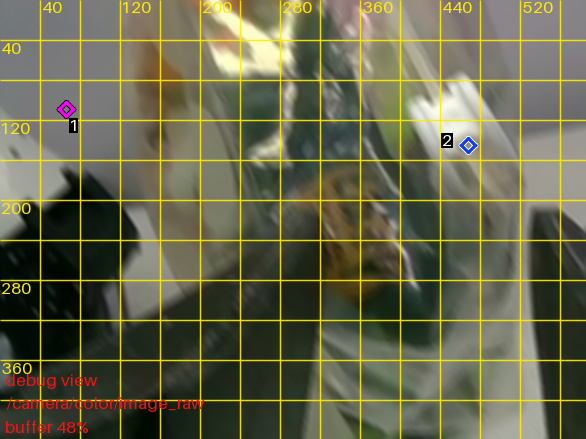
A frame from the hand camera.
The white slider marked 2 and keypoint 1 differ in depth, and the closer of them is the white slider marked 2.
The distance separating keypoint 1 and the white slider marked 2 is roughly 30.4 inches.
